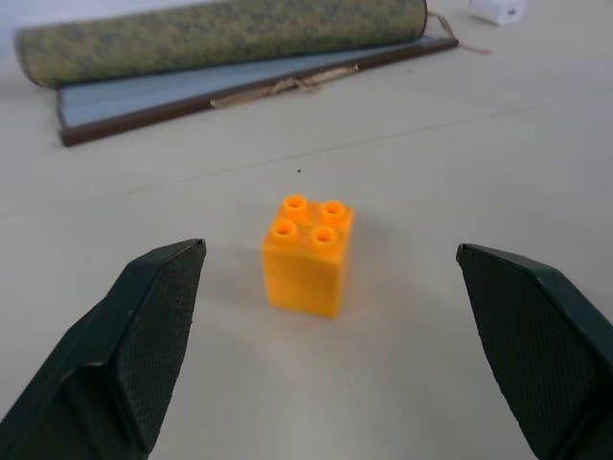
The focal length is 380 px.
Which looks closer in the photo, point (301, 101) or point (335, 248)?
point (335, 248)

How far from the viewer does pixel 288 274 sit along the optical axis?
0.475 ft

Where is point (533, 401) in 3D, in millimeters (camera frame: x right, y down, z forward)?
(42, 32, 70)

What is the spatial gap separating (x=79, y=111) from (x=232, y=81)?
4.98 inches

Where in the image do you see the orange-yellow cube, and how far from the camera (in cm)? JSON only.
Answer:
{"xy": [307, 251], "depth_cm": 13.8}

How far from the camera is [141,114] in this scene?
28.1 cm

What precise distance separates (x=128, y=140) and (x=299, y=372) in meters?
0.220

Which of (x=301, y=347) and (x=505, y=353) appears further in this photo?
(x=301, y=347)

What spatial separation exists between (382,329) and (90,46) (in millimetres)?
354

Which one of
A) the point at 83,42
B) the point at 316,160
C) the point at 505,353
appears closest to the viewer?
the point at 505,353

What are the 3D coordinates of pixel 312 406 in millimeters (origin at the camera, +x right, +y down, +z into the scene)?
(2, 58, 123)

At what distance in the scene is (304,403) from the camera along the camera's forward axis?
0.407ft

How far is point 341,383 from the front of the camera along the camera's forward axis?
0.424 feet

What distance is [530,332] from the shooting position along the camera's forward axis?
71mm

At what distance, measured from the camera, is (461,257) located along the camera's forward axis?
0.102m

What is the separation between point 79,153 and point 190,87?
0.353ft

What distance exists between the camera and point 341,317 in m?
0.151

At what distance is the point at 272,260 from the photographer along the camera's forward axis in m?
0.143
